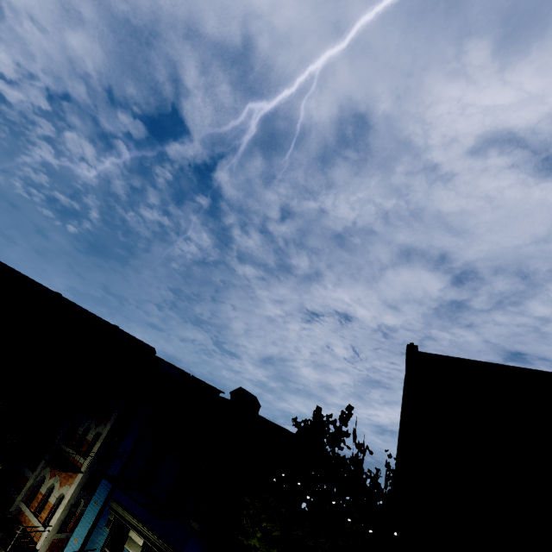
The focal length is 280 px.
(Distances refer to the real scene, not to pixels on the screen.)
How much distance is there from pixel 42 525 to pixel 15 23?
116 m

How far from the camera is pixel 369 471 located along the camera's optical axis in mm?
6238

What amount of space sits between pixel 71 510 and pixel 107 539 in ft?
11.1

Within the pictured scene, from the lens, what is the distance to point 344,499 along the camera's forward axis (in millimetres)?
5535

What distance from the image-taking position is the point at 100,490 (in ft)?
36.2

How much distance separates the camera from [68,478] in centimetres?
1245

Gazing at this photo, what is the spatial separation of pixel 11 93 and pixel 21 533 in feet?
375

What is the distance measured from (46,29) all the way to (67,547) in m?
119

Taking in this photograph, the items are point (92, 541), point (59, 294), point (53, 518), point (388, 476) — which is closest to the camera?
point (388, 476)

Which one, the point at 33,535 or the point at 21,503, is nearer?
the point at 33,535

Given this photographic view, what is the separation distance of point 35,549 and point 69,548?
1.96m

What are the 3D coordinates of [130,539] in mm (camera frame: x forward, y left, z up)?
(9641, 5076, -9204)

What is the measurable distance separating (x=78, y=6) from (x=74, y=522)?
119 m

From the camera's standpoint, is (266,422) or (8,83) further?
(8,83)

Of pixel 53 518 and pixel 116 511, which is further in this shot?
pixel 53 518

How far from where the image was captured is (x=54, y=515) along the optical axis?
37.6ft

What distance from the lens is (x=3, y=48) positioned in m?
74.8

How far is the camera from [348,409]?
523cm

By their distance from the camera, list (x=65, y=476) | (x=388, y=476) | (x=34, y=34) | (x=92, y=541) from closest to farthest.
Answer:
(x=388, y=476) < (x=92, y=541) < (x=65, y=476) < (x=34, y=34)

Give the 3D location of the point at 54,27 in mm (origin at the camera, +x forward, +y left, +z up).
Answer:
(78312, 62772, 70604)

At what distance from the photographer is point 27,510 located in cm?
1224

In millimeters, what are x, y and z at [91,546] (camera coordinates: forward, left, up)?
(10109, 6745, -9904)

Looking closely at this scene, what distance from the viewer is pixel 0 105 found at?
79.5 m
